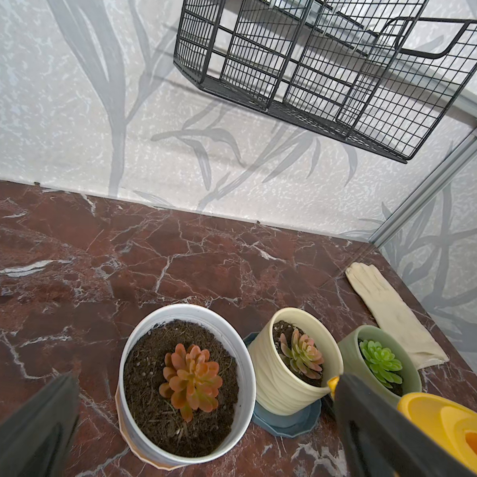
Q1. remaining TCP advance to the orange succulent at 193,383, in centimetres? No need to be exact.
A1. 10 centimetres

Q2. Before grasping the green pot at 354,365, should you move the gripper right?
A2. yes

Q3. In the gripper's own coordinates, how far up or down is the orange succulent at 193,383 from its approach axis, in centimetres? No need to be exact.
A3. 14 centimetres down

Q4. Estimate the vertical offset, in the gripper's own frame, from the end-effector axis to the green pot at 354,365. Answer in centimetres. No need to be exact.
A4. 23 centimetres down

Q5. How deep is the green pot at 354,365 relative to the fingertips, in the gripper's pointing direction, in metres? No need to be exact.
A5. 0.19 metres

